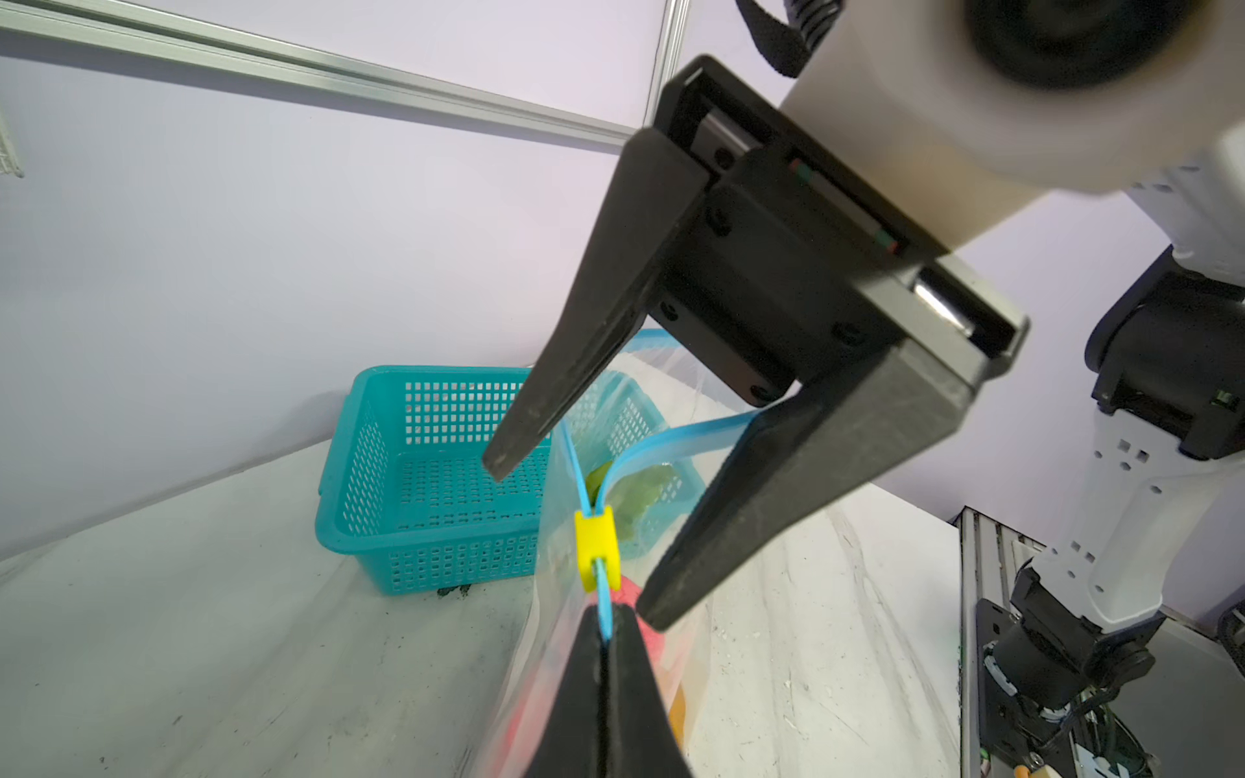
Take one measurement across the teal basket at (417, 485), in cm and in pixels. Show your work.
Actual span ~ 24.5 cm
Edges: (430, 588), (436, 366)
Span in pixels = sqrt((436 - 430)**2 + (588 - 366)**2) = 222 px
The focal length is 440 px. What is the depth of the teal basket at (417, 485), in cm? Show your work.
Depth = focal length * actual span / span in pixels = 440 * 24.5 / 222 = 48.6 cm
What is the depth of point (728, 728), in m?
0.371
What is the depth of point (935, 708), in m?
0.422
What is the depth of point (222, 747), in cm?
29.8
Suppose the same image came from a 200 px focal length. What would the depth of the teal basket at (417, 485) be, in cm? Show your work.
Depth = focal length * actual span / span in pixels = 200 * 24.5 / 222 = 22.1 cm
